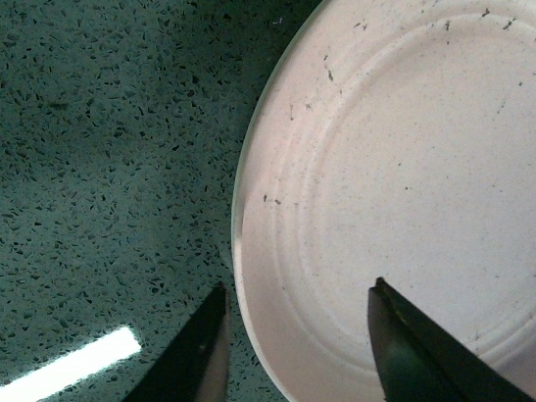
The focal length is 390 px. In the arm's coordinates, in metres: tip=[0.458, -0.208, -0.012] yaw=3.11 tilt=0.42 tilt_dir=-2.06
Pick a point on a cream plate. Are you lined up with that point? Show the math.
Cream plate: pixel (408, 154)
Where the gripper would land: (256, 249)
Offset right in the picture ≈ 0.067 m
Offset up in the picture ≈ 0.037 m
Picture right, in the arm's axes = (cos(yaw), sin(yaw)) = (cos(3.11), sin(3.11)) = (-1.000, 0.032)
Picture up, in the arm's axes = (-sin(yaw), cos(yaw)) = (-0.032, -1.000)
Move = offset right × picture right + offset up × picture up = 0.067 × (-1.000, 0.032) + 0.037 × (-0.032, -1.000) = (-0.068, -0.035) m
Goal = tip + move = (0.458, -0.208) + (-0.068, -0.035) = (0.390, -0.243) m
Length of the move = √((-0.068)² + (-0.035)²) = 0.076 m
Lined up (within 0.02 m)? 0.076 ≥ 0.02, so no
